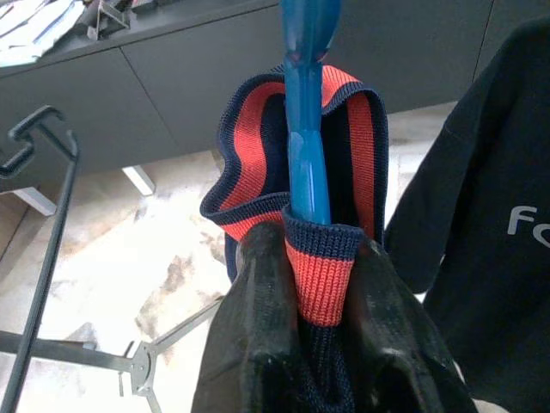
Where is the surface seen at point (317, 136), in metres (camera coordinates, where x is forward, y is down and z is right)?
(0.073, -0.015, 0.008)

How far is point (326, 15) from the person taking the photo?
6.2 centimetres

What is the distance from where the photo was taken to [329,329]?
0.068m

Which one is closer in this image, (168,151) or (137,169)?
(168,151)

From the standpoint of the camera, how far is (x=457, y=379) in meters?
0.056

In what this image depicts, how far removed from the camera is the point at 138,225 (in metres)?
1.148

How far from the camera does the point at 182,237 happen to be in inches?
42.44

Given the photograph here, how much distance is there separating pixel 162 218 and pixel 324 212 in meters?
1.141

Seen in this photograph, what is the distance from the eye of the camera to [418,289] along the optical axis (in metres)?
0.365

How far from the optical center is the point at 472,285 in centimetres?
34.3

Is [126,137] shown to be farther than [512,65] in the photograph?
Yes

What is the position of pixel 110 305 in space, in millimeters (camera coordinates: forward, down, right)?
(985, 273, -477)

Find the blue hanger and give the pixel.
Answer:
(307, 129)

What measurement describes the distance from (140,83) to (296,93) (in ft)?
2.705

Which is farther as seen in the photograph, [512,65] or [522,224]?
[522,224]

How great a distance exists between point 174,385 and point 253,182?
0.853 meters

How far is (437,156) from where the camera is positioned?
258mm

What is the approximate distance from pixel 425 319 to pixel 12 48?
93.5cm
